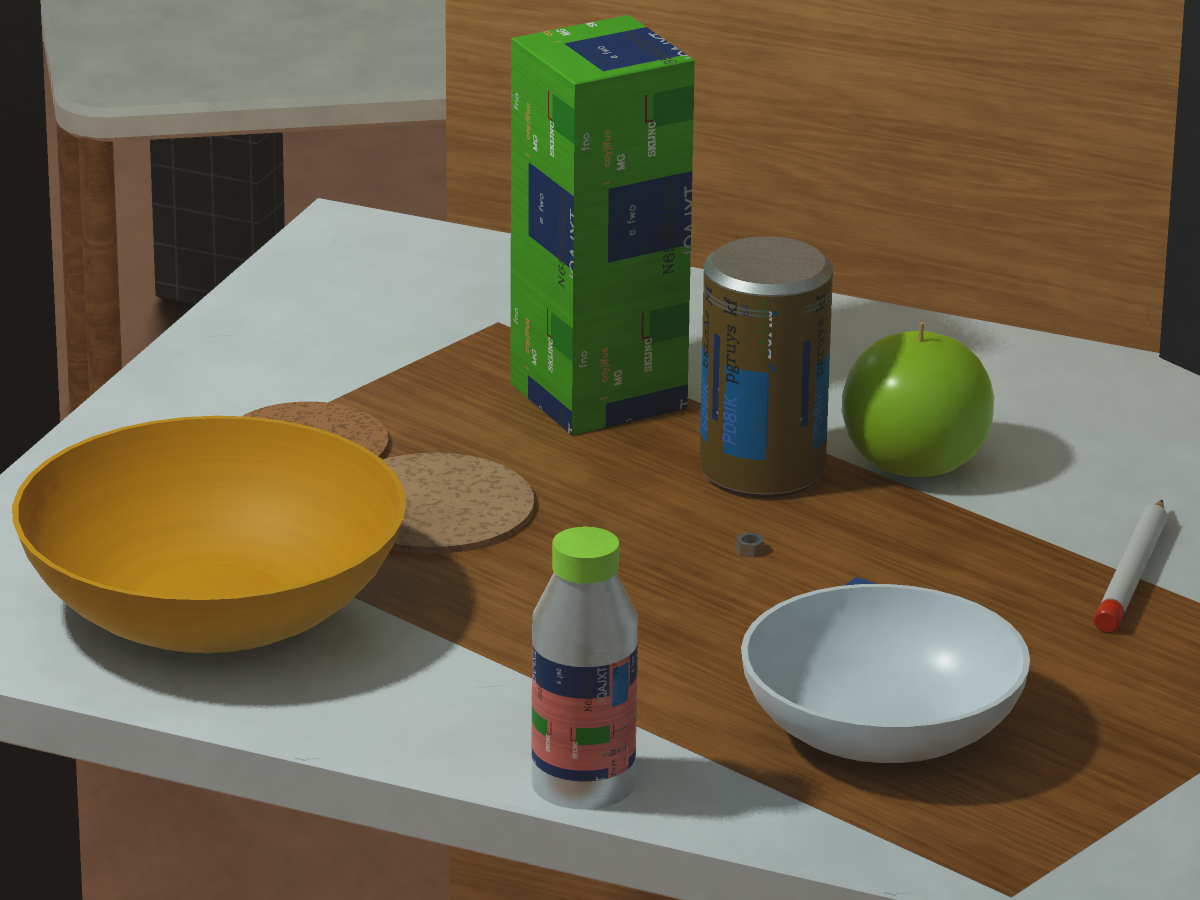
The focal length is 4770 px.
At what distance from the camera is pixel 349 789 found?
7.307ft

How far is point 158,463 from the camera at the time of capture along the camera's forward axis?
241.1 cm

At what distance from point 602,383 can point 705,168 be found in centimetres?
43.6

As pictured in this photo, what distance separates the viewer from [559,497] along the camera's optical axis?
2.466 m

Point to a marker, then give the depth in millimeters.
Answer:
(1130, 568), 2379 millimeters

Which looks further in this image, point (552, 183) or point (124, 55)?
point (124, 55)

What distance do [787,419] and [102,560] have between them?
0.358m

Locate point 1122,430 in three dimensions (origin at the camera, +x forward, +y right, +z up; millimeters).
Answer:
(2541, 278, 10)

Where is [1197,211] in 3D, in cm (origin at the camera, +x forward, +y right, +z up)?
(223.7, 28.0, 11.2)

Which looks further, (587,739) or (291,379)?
(291,379)

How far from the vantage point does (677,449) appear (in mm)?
2516

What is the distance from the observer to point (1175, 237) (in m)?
2.253

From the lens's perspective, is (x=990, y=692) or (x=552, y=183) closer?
(x=990, y=692)

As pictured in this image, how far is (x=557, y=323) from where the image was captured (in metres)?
2.513

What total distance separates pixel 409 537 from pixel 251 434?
3.76 inches

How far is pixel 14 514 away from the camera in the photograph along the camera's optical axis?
7.612 feet

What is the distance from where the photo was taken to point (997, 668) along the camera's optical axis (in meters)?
2.270

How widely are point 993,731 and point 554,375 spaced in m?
0.384
